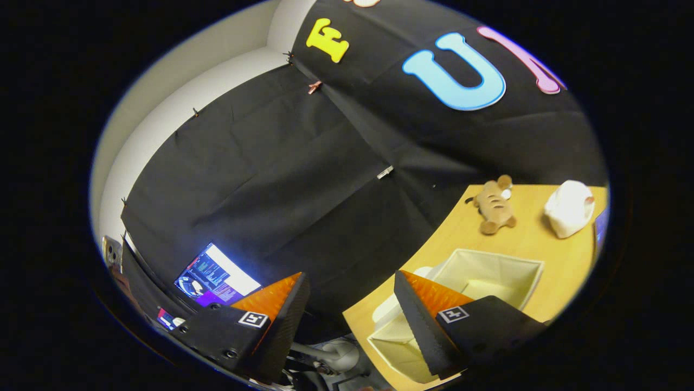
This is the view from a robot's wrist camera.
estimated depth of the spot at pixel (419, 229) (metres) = 1.013
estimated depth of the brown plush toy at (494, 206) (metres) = 0.413
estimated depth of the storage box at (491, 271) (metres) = 0.241
